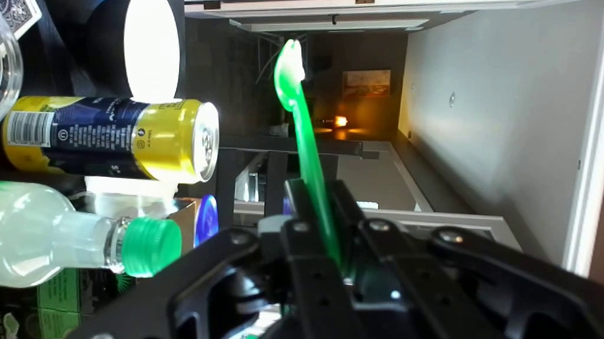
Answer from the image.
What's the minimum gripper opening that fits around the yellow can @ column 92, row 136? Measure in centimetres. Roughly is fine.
Approximately 5 cm

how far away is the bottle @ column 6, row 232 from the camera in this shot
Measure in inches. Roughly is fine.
Approximately 7 in

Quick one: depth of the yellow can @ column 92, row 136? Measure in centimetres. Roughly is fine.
Approximately 28 cm

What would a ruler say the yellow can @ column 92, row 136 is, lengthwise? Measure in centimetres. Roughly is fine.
Approximately 15 cm

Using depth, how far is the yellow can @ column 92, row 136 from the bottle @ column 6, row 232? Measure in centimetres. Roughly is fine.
Approximately 11 cm

